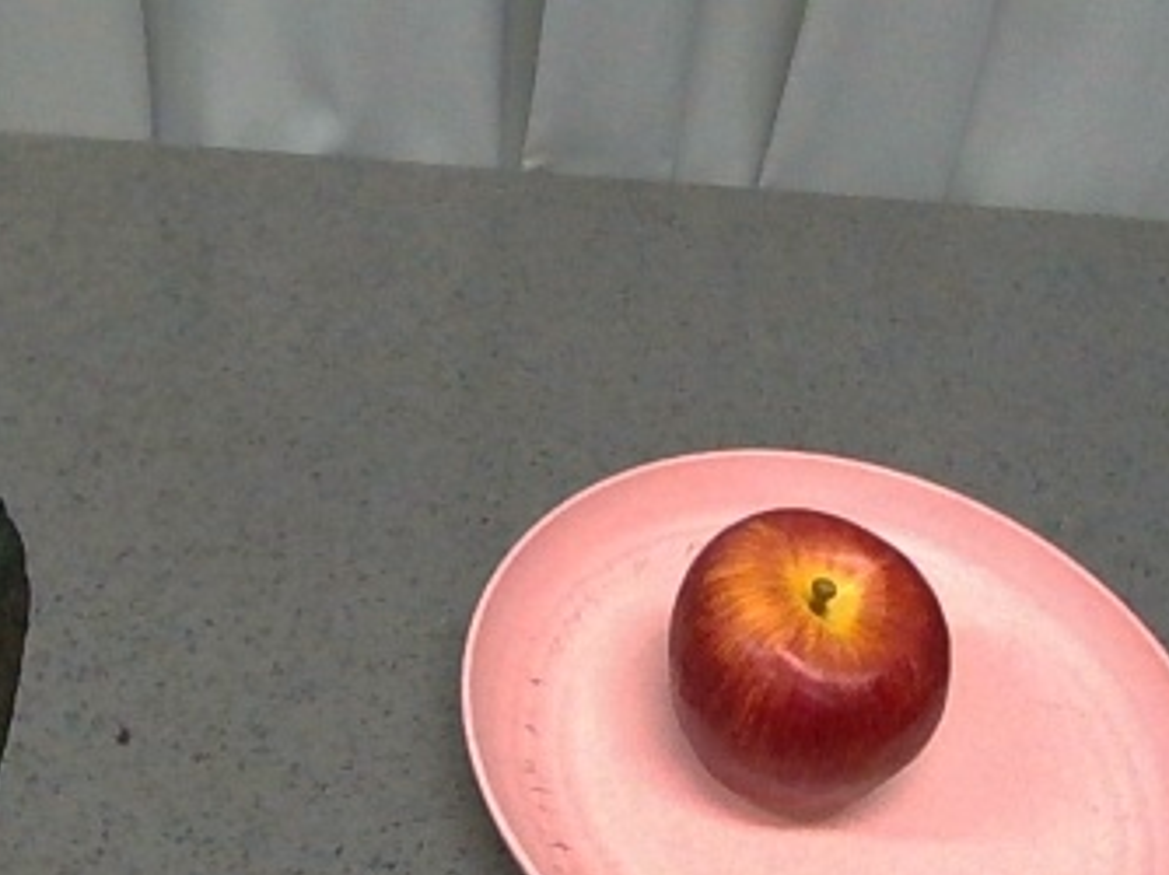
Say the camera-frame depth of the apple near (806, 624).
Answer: 15.2 inches.
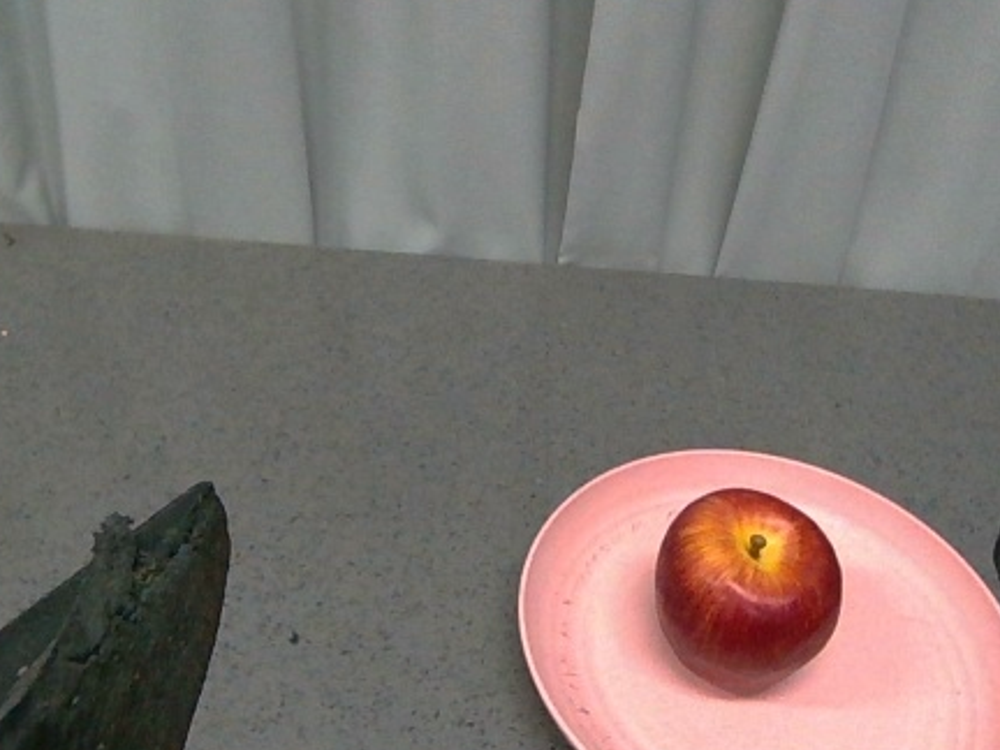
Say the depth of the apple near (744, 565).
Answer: 15.2 inches.
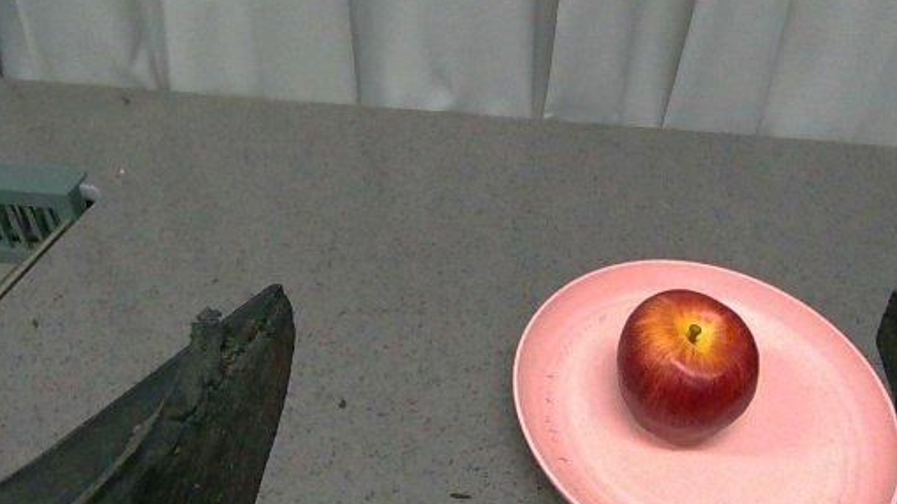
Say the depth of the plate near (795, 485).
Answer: 15.4 inches.
